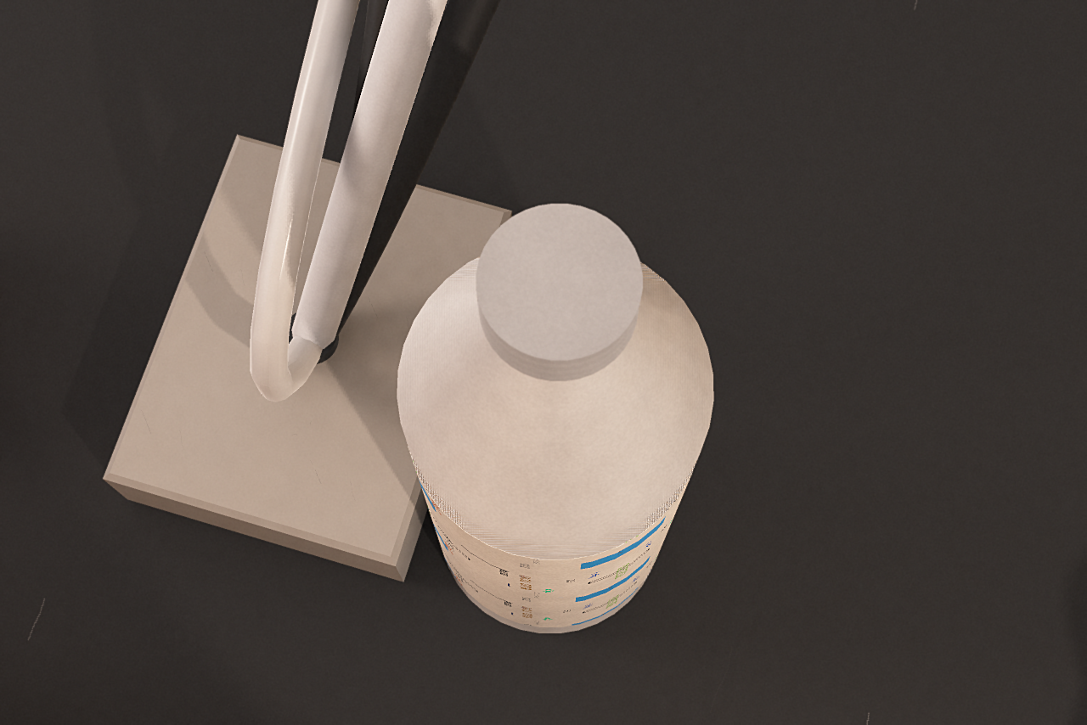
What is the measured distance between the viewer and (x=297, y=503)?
456 mm

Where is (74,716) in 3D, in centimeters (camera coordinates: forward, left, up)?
(47.0, 14.2, -10.8)

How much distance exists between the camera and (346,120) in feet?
1.74

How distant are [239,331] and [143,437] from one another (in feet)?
0.14

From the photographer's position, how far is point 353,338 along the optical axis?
1.547 ft

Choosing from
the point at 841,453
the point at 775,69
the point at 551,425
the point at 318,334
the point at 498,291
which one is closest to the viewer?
the point at 498,291

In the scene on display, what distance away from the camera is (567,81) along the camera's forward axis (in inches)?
21.01

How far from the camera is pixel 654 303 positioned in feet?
1.06

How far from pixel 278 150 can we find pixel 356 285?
67mm

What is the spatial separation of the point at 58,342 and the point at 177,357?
60 mm

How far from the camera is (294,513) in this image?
0.46 m

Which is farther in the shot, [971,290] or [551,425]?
[971,290]

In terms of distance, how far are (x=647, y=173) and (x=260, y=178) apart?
0.13 metres

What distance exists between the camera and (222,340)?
471mm

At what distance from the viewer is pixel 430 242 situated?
481 mm

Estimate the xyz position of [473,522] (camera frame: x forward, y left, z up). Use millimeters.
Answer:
(336, 15, -35)

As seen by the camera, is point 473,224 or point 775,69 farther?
point 775,69
